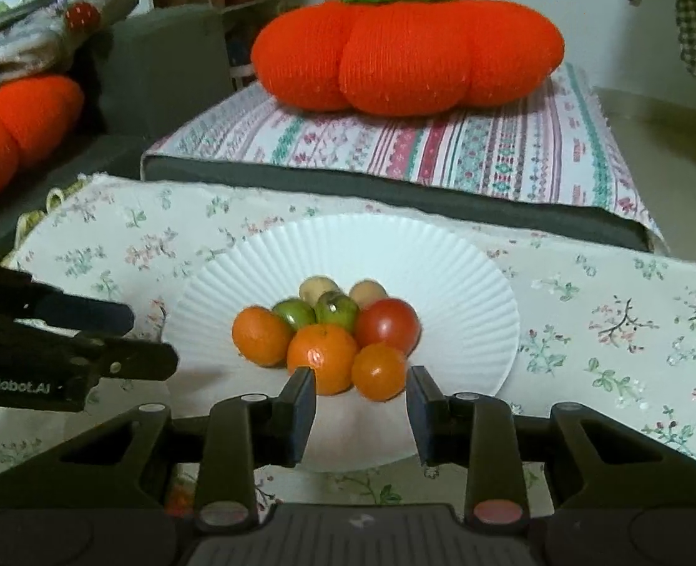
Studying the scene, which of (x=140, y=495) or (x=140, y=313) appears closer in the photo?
(x=140, y=495)

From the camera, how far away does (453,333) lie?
272mm

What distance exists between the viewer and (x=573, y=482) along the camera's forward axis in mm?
66

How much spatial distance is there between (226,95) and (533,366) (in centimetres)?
63.0

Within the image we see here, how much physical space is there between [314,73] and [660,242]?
362 millimetres

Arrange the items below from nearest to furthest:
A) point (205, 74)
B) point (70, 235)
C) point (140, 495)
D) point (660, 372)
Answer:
point (140, 495) → point (660, 372) → point (70, 235) → point (205, 74)

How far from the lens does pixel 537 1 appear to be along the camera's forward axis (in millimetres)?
1461

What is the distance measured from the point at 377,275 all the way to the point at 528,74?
25.6 centimetres

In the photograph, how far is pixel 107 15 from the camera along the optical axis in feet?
1.71

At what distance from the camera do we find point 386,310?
268 millimetres

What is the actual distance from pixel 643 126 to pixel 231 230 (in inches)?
67.60

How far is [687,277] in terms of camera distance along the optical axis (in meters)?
0.33

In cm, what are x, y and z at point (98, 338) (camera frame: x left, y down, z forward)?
(10.6, 2.4, 17.6)

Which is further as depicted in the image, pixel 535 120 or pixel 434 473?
pixel 535 120

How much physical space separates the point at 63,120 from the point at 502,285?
22.22 inches

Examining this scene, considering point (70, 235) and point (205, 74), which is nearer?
point (70, 235)

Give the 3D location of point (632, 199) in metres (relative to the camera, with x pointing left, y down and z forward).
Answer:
(-0.250, -0.072, 0.348)

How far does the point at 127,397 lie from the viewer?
0.906 feet

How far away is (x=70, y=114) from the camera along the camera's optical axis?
51.9cm

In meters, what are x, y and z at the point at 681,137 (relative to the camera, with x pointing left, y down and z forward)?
(-1.268, -0.545, 1.372)

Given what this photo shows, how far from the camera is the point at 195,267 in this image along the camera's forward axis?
0.38 meters

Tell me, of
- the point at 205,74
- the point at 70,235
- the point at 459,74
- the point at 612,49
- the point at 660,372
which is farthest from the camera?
the point at 612,49

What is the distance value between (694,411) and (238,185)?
1.493 feet
